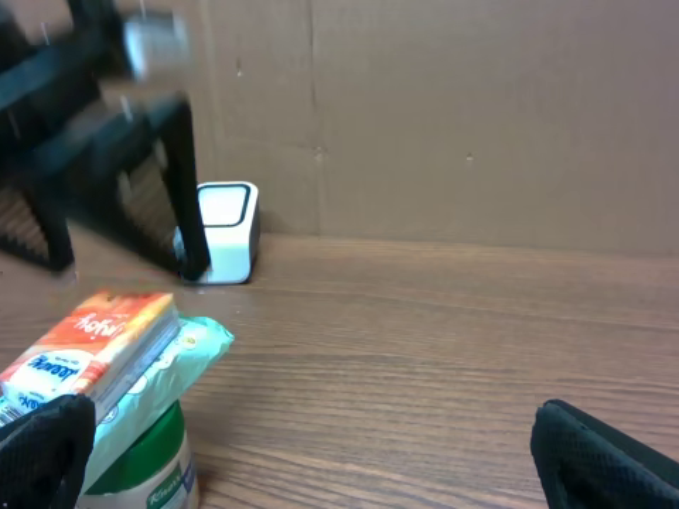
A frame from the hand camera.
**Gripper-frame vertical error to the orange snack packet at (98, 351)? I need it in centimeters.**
It's 6.0 centimeters down.

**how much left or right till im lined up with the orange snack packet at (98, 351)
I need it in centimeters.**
I'd say 10.3 centimeters to the left.

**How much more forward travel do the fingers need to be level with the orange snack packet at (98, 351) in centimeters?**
10.3 centimeters.

